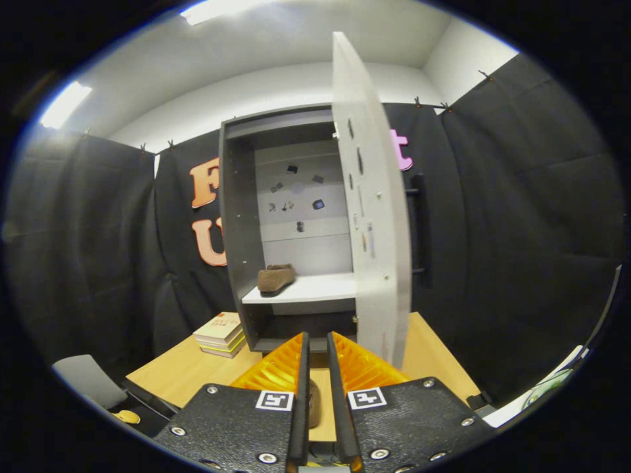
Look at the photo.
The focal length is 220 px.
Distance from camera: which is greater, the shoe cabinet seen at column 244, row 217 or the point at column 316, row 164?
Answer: The point at column 316, row 164
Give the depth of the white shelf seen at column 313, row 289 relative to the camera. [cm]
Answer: Around 58.0 cm
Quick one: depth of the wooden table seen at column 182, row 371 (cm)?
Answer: Around 50.6 cm
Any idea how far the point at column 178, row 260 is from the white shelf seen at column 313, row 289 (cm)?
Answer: Around 88.7 cm
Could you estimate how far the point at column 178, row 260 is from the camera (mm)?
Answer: Around 1030 mm
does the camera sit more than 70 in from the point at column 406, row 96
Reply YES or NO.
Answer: NO
